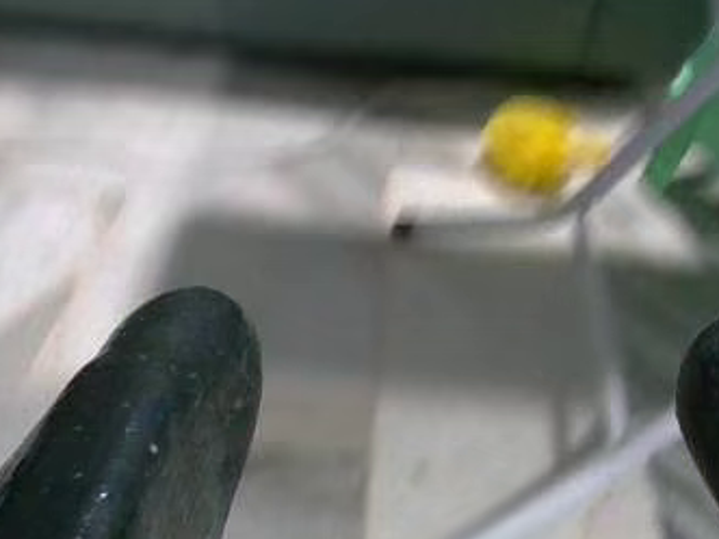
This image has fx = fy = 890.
Distance from camera: which is greater, the point at 161,321 or the point at 527,496?
point at 527,496
What's the straight distance from the point at 390,314 over to the point at 161,321? Measure in centimeters.
93.0
What's the front-to-back distance from the point at 135,343 to the point at 200,211, relative to the camera? Measure in centimeters.
104.0
Which has the larger distance to the camera, the point at 406,442 or the point at 120,267?
point at 120,267
The point at 120,267 to the point at 406,442, how far? Measure in centimeters.
39.8
The point at 390,314 — depth? Measure in centimeters.
101.7
